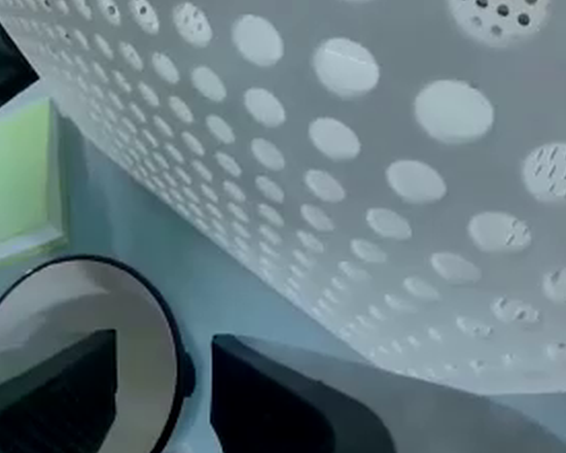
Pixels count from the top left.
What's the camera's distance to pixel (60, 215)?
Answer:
18.0cm
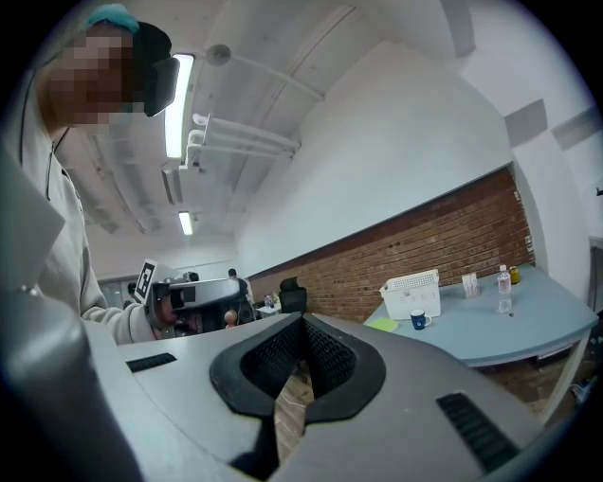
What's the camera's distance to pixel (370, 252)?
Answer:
130.1cm
